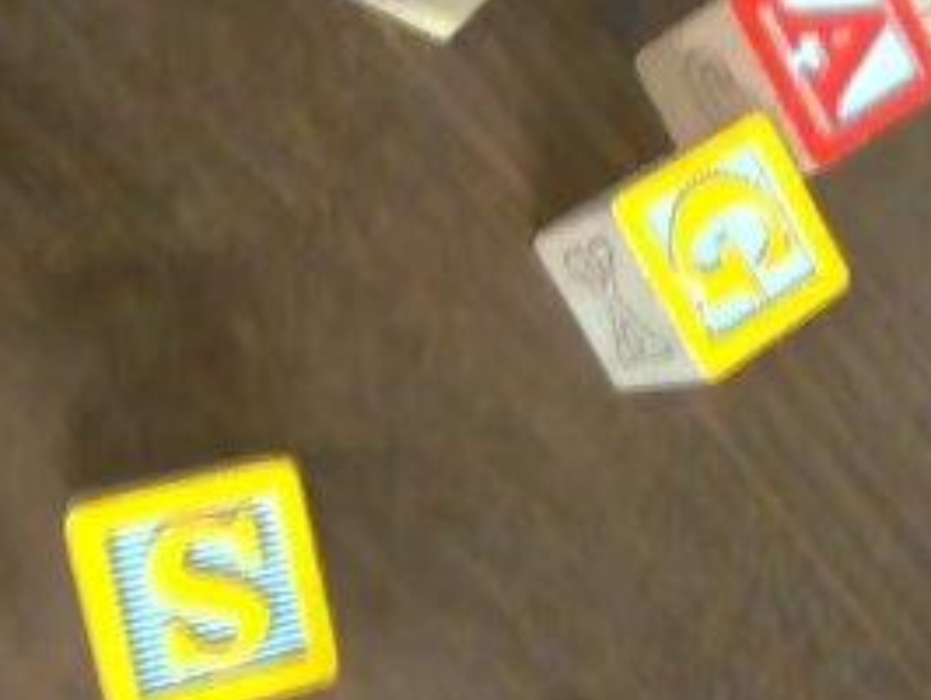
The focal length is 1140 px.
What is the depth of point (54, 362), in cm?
17.1
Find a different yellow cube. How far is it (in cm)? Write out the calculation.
Location: (194, 544)
Edge pixels: (90, 624), (318, 569)
Size in the image = sqrt((318 - 90)^2 + (624 - 569)^2) = 235 px
Real size ≈ 3.0 cm
Distance = focal length * real size / size in the image = 1140 * 3.0 / 235 = 14.6 cm
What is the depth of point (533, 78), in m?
0.20
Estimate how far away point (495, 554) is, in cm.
19.3
